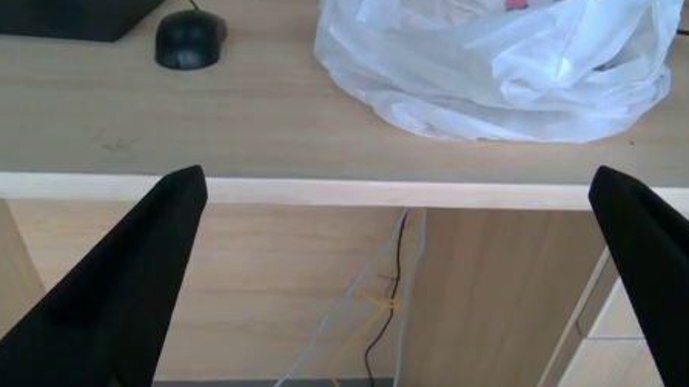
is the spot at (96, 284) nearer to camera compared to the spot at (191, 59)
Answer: Yep
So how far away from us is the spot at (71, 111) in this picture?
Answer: About 13.8in
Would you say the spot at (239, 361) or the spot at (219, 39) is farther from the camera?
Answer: The spot at (239, 361)
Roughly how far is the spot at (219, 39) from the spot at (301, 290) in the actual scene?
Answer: About 27.3in
